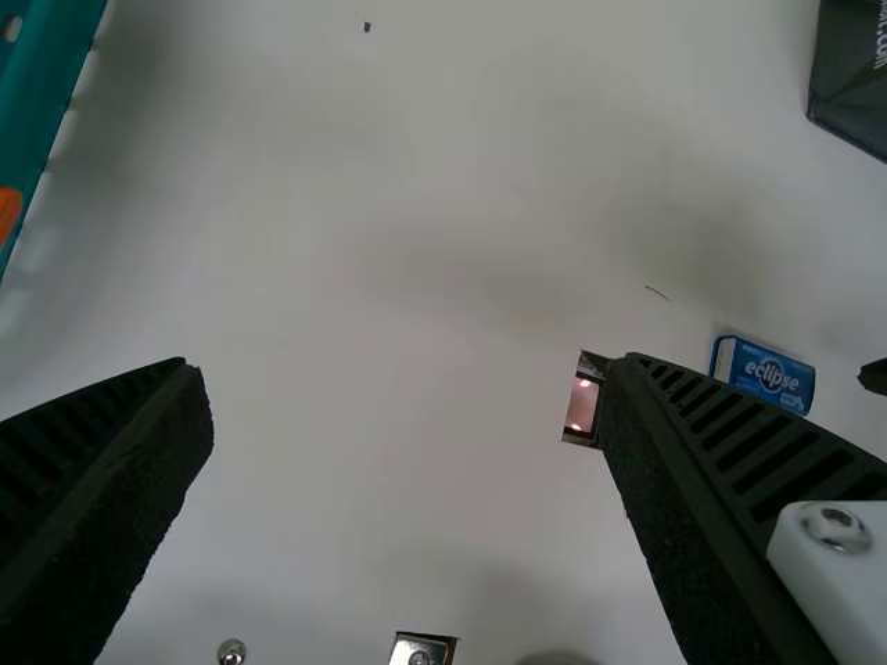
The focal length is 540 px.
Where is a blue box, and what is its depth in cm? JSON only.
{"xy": [746, 366], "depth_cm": 36.9}
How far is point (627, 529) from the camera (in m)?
0.351
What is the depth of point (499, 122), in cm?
34.6
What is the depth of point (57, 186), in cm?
26.2
